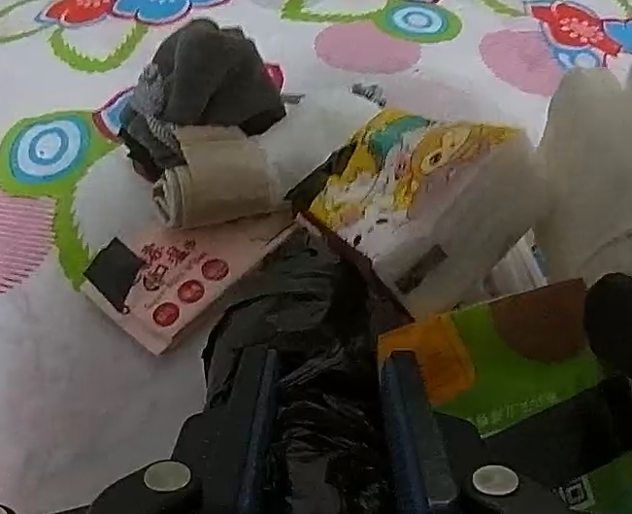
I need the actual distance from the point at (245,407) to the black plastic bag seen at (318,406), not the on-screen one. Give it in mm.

around 22 millimetres

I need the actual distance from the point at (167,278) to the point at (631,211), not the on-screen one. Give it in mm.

around 135 millimetres

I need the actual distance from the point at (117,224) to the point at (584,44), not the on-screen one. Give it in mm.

around 264 millimetres

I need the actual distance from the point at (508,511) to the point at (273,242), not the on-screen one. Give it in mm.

around 134 millimetres

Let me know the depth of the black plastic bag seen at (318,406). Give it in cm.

around 11.6 centimetres

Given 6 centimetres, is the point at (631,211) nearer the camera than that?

nope

